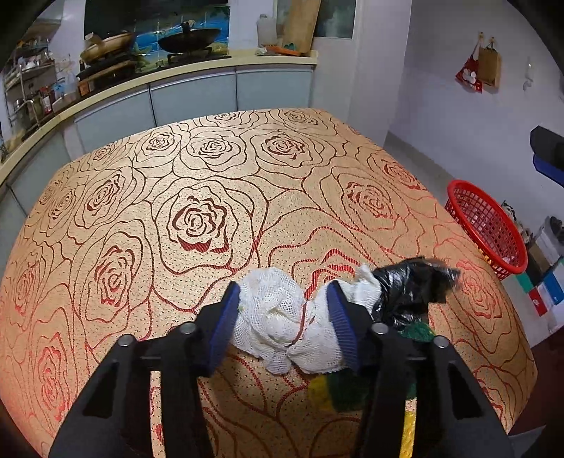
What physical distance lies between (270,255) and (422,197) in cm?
20.4

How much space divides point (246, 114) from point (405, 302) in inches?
16.04

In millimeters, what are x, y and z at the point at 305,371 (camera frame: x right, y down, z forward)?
(13, 74, 101)

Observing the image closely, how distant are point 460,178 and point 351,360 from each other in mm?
2162

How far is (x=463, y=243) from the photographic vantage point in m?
0.182

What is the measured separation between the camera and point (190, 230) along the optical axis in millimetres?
176

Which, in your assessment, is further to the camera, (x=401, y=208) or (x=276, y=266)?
(x=401, y=208)

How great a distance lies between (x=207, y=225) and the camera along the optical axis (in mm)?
181

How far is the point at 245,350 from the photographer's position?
0.355 feet

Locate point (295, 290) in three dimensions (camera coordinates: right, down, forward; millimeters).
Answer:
(7, 30, 111)

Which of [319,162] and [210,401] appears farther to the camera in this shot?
[319,162]

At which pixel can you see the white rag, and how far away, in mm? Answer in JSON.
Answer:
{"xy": [282, 321], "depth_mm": 101}

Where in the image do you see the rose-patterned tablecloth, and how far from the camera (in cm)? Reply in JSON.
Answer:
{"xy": [219, 169], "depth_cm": 23.9}

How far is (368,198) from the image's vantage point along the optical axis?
0.713 feet

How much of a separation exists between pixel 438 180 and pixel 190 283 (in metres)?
2.141

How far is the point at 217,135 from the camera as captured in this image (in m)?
0.309

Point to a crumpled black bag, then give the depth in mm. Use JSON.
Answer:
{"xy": [409, 289], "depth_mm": 106}

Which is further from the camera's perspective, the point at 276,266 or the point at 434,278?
the point at 276,266

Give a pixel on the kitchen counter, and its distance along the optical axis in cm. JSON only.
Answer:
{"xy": [197, 67], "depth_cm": 61.6}

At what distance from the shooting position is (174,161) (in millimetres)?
252

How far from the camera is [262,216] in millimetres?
191
